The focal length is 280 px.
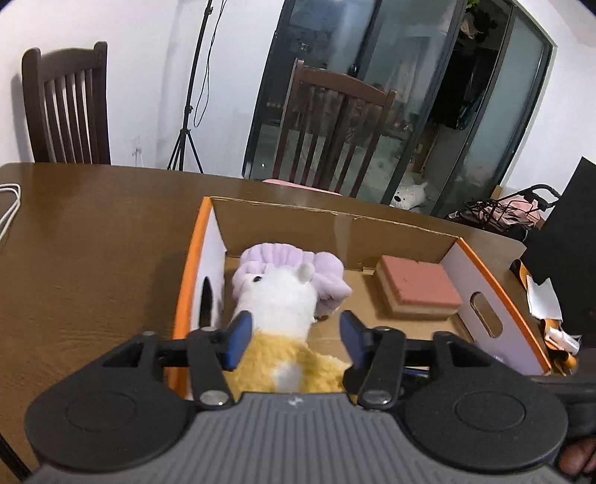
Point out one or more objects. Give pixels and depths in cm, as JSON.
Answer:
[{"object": "orange-edged cardboard box", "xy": [335, 218], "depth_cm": 29.0}, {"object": "lilac fluffy headband", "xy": [282, 255], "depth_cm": 24.6}, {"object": "brown wooden table", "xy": [93, 242], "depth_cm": 25.1}, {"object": "pink sponge block", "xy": [417, 286], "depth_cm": 28.5}]

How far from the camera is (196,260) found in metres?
0.184

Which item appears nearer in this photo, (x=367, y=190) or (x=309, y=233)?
(x=309, y=233)

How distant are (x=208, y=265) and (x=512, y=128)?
2.797 metres

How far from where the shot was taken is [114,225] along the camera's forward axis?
0.283m

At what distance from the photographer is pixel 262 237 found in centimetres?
28.4

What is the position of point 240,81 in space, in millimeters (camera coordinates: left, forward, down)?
(319, 1379, -968)

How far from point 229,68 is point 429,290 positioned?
157.7 cm

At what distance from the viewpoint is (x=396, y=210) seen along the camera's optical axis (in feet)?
1.698

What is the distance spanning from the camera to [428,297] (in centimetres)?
27.6

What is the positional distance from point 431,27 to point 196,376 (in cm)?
223.4

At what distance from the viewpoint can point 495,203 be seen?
169.7 centimetres

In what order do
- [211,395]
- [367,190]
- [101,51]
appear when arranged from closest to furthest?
1. [211,395]
2. [101,51]
3. [367,190]

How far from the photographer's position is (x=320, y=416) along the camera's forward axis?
0.176 ft

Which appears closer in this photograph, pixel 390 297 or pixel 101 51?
pixel 390 297

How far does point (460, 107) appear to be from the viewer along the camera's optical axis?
7.223 ft

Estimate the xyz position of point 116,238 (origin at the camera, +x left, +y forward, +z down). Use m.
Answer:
(0.203, 0.268, -0.013)

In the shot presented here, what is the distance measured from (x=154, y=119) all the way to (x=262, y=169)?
2.712ft
